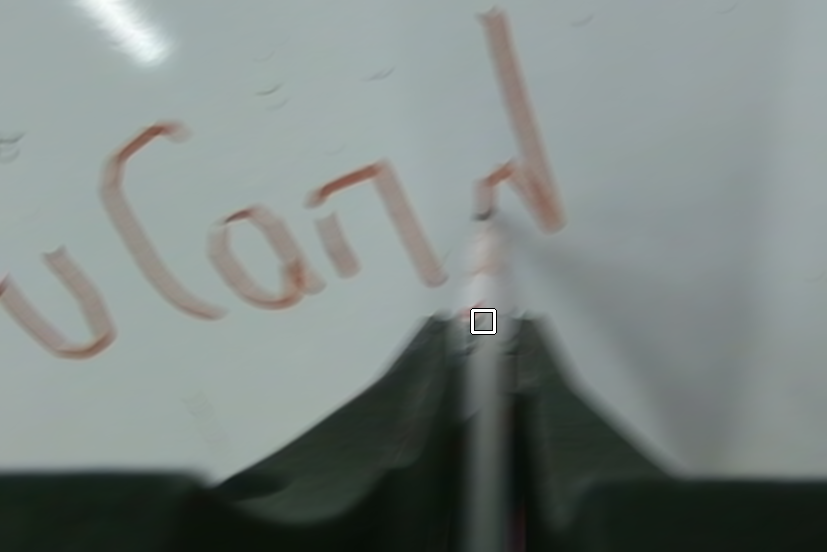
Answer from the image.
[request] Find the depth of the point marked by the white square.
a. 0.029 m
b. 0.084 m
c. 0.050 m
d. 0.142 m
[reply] d
